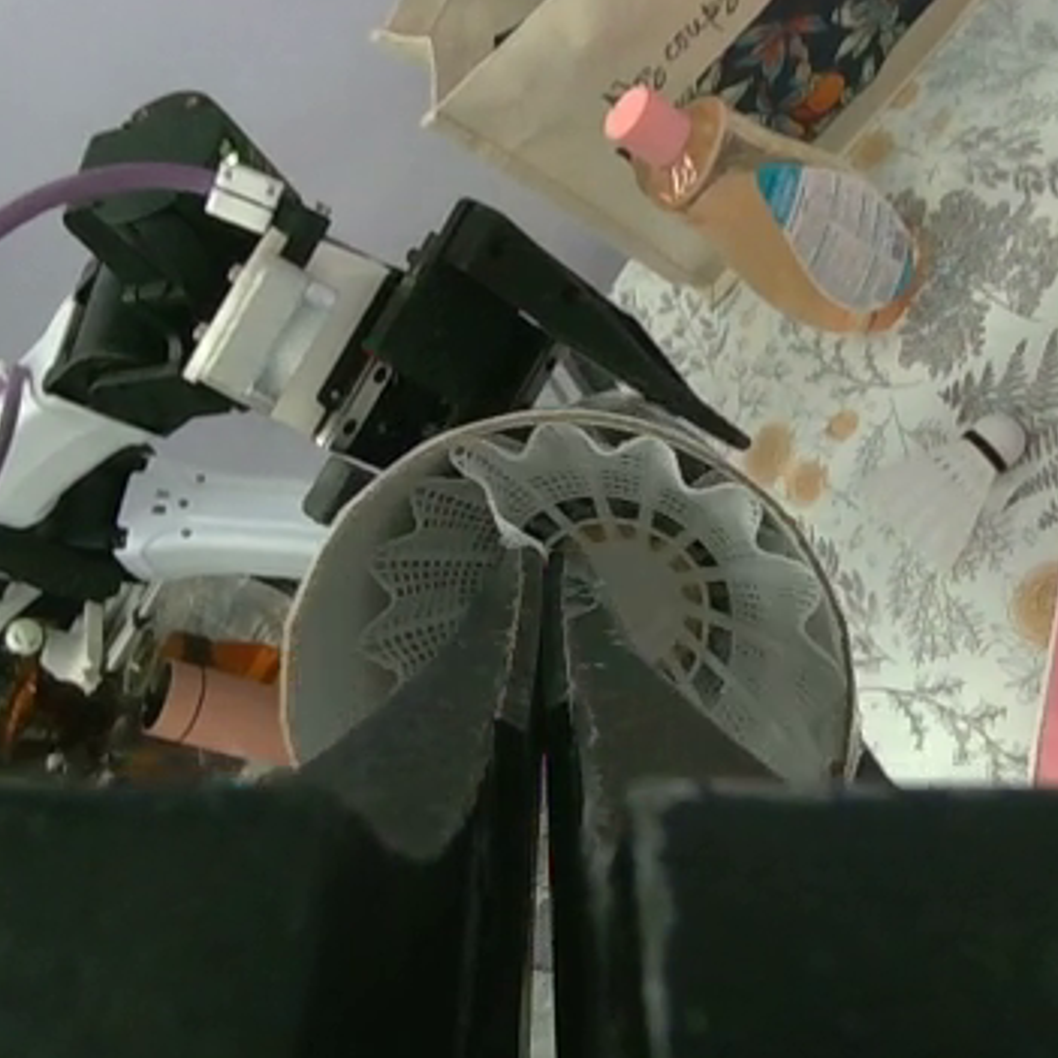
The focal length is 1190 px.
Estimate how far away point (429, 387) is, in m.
0.40
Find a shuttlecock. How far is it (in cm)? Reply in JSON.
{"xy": [926, 495], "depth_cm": 60.4}
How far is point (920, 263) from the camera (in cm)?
66.7
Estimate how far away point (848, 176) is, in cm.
63.6
